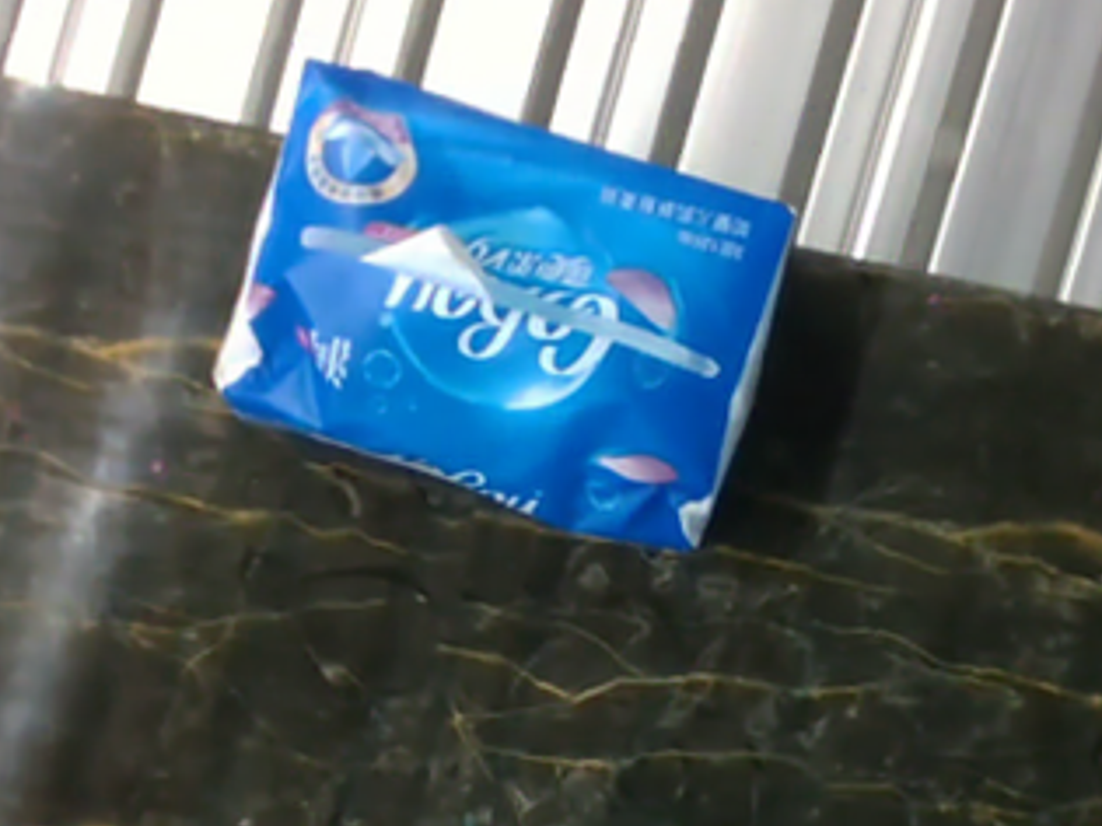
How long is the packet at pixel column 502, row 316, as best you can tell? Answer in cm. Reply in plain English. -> The overall length of the packet at pixel column 502, row 316 works out to 13.7 centimetres.
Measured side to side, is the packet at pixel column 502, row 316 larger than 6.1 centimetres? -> yes
